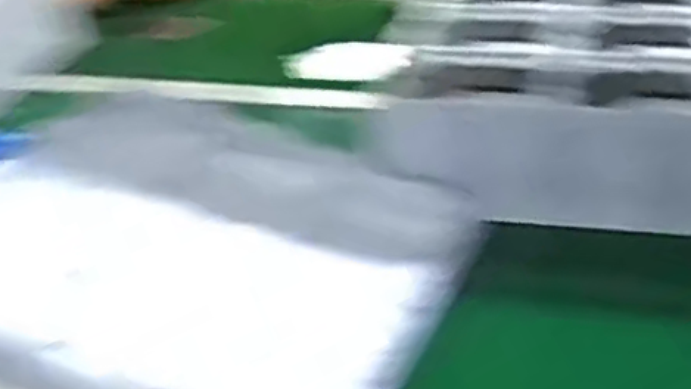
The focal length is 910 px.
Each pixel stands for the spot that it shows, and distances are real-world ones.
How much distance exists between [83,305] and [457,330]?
0.304 m

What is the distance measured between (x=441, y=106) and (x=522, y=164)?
0.256 ft

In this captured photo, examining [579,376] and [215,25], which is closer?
[579,376]

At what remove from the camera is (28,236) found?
2.099 ft

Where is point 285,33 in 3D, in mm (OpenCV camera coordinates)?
(-75, -203, 1153)

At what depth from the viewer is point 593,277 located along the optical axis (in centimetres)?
69.9

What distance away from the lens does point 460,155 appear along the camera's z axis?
2.370 feet

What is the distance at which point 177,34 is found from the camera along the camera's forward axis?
1.195 metres

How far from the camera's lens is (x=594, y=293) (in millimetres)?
700

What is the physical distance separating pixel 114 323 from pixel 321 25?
1.998 feet

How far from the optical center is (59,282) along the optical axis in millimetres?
621

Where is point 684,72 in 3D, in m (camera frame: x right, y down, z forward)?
(0.275, -0.099, 0.725)

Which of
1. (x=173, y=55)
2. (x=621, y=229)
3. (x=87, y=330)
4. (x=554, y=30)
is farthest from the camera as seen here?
(x=173, y=55)

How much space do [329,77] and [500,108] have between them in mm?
227

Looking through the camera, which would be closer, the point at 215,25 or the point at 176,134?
the point at 176,134

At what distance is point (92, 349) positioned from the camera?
59.6cm

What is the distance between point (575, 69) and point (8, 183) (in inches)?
17.83

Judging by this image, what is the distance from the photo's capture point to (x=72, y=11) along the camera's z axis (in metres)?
1.122

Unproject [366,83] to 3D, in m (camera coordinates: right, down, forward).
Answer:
(0.019, -0.101, 0.833)

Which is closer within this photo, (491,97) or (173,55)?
(491,97)

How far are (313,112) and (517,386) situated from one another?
0.282m

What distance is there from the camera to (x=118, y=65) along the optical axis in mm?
1166

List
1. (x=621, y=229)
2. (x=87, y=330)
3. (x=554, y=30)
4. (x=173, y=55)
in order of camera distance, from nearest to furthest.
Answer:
(x=87, y=330), (x=621, y=229), (x=554, y=30), (x=173, y=55)
